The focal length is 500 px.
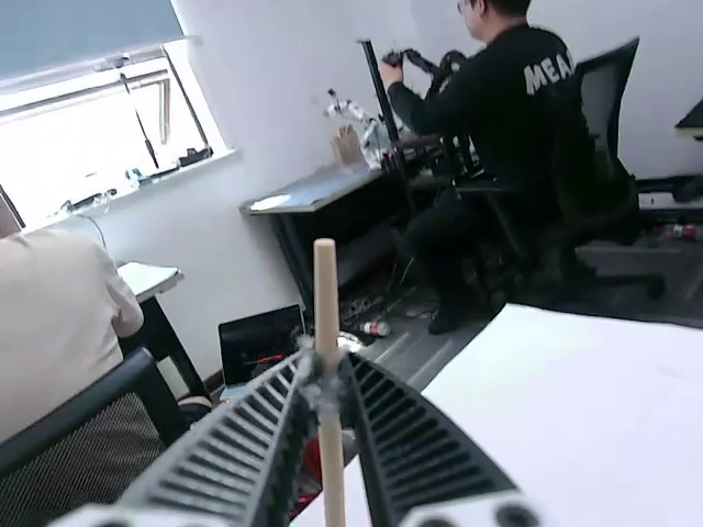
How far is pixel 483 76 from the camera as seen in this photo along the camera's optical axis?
140.2 cm

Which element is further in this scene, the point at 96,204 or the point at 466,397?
the point at 96,204

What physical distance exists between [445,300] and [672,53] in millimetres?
1325

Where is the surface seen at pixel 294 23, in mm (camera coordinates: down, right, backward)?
(-1063, -214, -2259)

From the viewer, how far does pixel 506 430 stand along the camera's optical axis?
47.7 centimetres

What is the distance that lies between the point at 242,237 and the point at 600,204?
137.5 cm

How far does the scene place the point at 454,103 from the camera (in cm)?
146.6

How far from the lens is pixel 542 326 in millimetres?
592

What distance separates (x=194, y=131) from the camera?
2.039 m

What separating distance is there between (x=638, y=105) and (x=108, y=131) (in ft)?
6.972

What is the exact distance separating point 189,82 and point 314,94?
0.598 m

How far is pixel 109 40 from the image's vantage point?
1738 millimetres

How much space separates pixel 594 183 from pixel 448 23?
130.8cm

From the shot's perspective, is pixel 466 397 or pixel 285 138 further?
pixel 285 138

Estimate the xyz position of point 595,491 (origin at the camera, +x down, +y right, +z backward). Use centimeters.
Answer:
(18.6, 20.3, -40.1)

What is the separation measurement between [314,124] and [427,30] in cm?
75.8

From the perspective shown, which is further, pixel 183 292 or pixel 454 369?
pixel 183 292

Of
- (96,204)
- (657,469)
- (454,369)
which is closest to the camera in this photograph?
(657,469)

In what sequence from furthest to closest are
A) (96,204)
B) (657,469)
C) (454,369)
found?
(96,204) → (454,369) → (657,469)

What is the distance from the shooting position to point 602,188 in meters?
1.526

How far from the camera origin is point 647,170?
7.172 feet

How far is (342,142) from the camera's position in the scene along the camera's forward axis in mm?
2205

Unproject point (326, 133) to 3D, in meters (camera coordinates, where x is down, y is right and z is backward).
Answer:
(-0.608, -0.076, -2.408)
